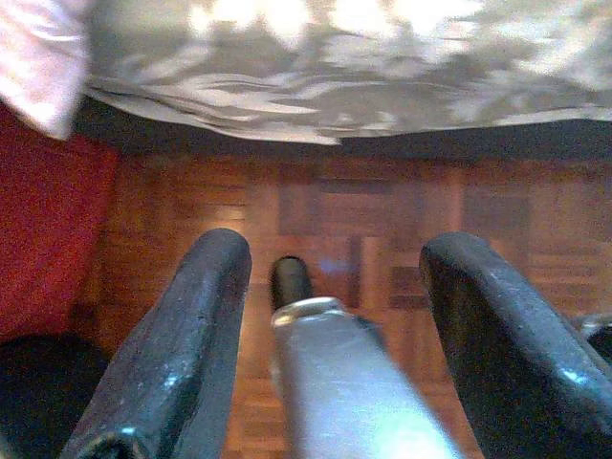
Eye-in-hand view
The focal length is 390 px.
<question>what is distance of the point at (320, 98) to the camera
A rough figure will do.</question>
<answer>33 cm.</answer>
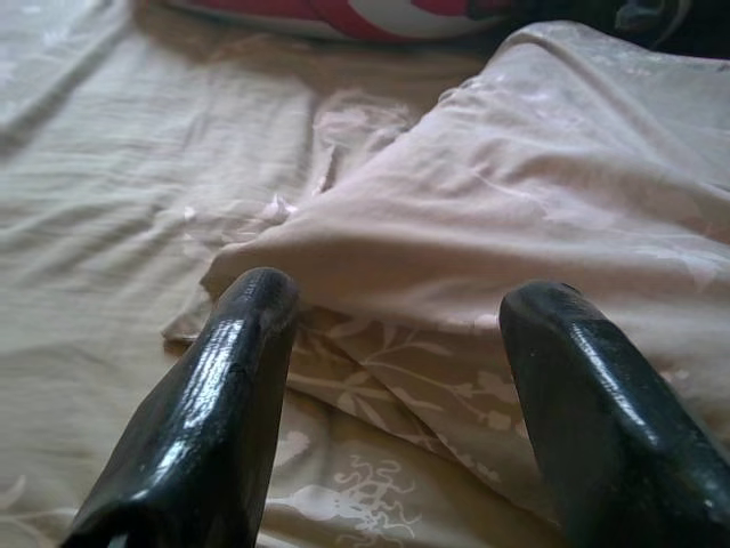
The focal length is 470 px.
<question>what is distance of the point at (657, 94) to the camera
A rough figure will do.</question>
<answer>47 cm.</answer>
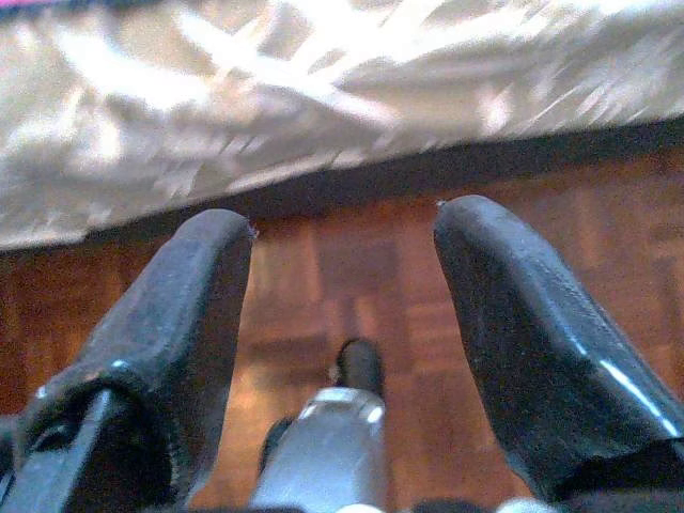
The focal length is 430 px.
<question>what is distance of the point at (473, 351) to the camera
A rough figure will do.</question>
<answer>9 cm.</answer>
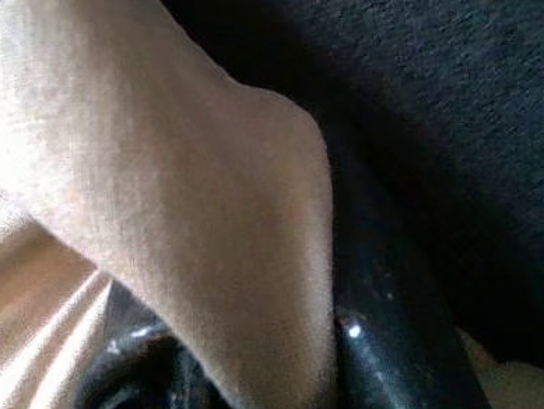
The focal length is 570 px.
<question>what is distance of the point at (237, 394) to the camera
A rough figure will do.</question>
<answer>5 cm.</answer>
